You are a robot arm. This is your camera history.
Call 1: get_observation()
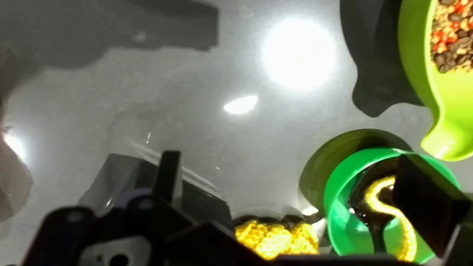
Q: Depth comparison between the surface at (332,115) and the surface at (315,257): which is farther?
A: the surface at (332,115)
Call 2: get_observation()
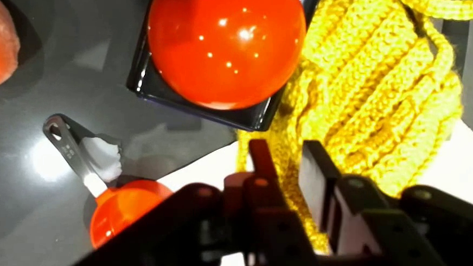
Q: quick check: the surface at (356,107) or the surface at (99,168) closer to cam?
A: the surface at (356,107)
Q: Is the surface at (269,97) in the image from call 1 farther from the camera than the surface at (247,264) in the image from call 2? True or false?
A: true
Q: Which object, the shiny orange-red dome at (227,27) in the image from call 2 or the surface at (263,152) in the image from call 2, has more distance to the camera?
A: the shiny orange-red dome at (227,27) in the image from call 2
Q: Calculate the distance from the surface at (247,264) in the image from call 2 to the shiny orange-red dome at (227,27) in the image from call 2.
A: 120 millimetres
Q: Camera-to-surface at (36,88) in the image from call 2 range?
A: 315 millimetres
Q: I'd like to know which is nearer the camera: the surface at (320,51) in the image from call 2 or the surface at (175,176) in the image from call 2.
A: the surface at (320,51) in the image from call 2
